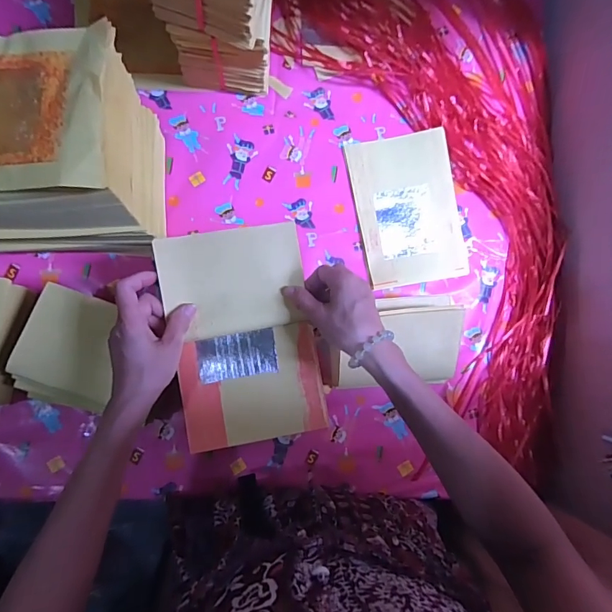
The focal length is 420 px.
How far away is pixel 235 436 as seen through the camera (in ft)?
1.543

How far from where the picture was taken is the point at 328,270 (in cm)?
45.5

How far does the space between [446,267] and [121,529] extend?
1175 millimetres

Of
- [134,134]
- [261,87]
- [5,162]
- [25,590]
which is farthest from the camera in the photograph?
[261,87]

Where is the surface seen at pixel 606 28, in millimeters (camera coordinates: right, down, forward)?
(422, -389, 592)

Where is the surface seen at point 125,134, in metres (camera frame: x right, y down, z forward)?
(-0.198, -0.189, 0.465)

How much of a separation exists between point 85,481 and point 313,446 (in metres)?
0.329

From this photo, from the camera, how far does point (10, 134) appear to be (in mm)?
397

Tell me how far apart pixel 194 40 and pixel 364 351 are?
0.448 meters

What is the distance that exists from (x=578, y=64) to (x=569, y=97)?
0.046m

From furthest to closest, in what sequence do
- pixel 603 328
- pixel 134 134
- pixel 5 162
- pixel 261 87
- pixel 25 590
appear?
pixel 261 87, pixel 603 328, pixel 134 134, pixel 5 162, pixel 25 590

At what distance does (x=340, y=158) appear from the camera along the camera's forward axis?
65.6 centimetres

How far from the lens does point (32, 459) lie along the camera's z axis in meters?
0.580

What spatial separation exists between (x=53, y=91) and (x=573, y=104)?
706 millimetres

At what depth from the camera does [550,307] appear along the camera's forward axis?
0.631 m

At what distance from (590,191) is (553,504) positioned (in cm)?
44.3

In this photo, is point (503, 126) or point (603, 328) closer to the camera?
point (603, 328)

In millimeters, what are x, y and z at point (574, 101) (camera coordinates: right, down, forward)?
(413, -314, 648)

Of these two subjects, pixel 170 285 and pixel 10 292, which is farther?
pixel 10 292

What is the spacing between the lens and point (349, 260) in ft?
2.118

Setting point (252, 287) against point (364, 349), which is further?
point (252, 287)

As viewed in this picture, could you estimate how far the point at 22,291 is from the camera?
547 mm

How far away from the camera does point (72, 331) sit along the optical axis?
50.8 centimetres
